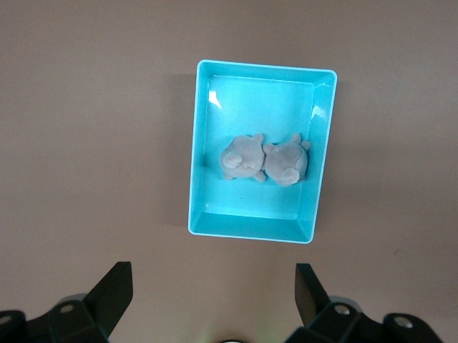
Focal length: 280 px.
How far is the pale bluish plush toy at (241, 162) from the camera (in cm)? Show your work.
Actual size ≈ 8.2 cm
Edge pixels: (241, 135), (242, 177)
Size in pixels = √((242 − 241)² + (177 − 135)²) = 42 px
Depth = focal length × actual size / size in pixels = 280 × 8.2 / 42 = 54.7 cm
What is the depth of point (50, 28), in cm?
56.1
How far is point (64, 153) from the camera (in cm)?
61.2
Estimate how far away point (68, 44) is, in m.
0.566
